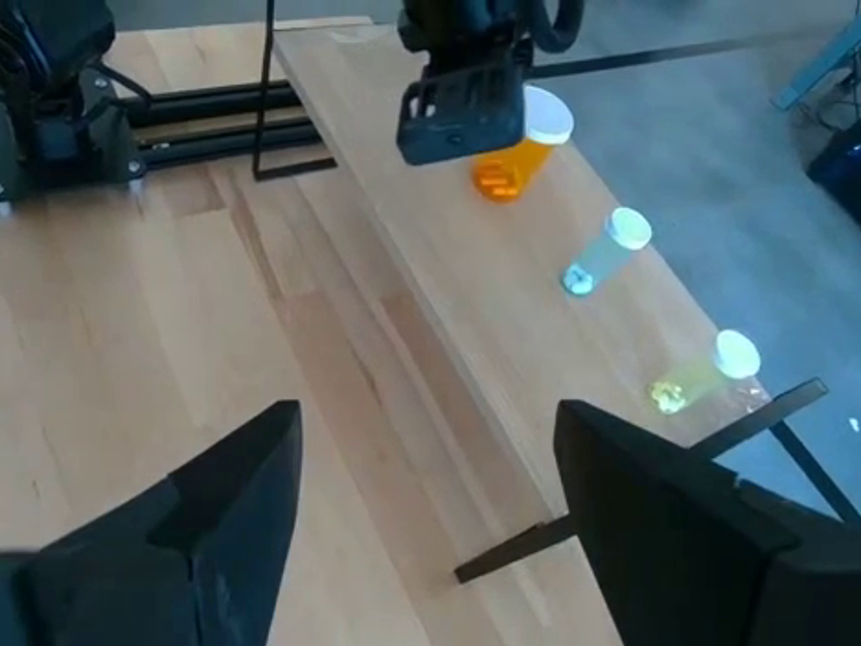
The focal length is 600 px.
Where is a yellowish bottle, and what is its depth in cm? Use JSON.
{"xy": [705, 374], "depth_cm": 33.4}
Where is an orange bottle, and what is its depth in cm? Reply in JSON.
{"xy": [505, 168], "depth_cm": 40.7}
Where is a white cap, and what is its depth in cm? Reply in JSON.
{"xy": [738, 357], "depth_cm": 32.1}
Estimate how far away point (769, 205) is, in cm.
221.0
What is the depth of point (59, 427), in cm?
41.2
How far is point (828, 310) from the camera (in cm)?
199.5
